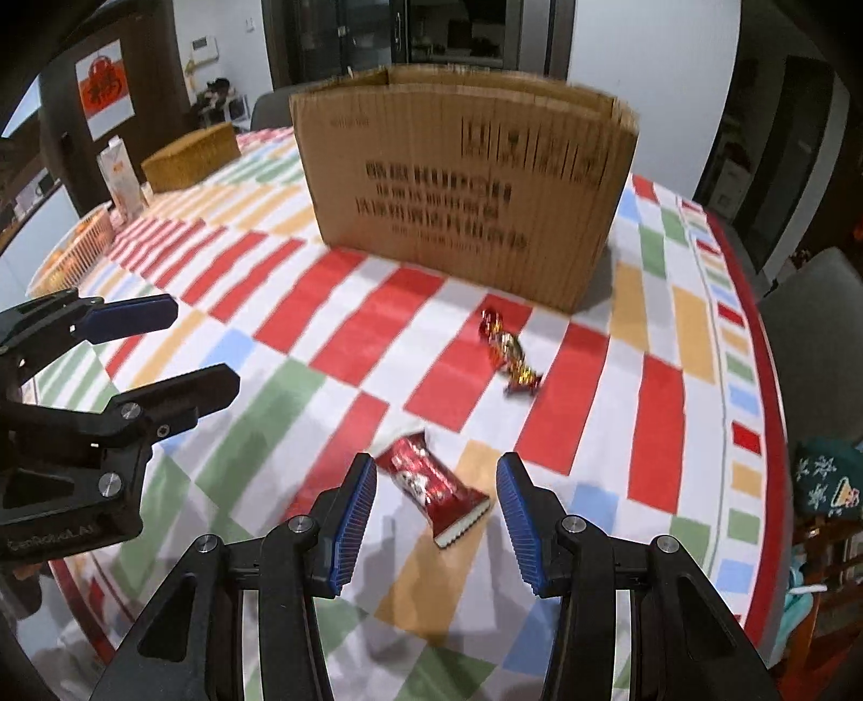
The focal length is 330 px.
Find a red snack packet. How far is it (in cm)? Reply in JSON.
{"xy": [451, 504], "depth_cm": 15.1}
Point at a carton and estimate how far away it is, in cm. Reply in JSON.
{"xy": [490, 178], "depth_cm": 17.4}
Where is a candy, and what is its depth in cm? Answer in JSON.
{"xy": [505, 349], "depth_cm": 20.1}
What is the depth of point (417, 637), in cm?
12.6
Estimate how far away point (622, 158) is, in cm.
12.7
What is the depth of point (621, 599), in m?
0.130
